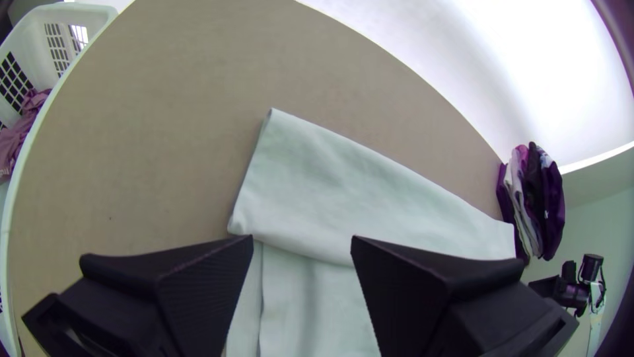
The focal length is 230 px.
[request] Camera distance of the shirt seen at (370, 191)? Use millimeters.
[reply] About 251 mm.
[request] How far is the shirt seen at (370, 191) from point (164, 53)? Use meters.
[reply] About 0.282 m.
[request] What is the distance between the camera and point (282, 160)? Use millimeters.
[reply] About 216 mm.
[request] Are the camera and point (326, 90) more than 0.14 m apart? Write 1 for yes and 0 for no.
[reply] 1
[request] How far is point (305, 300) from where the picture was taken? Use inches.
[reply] About 7.7 in.
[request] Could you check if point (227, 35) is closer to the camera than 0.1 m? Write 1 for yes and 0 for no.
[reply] 0
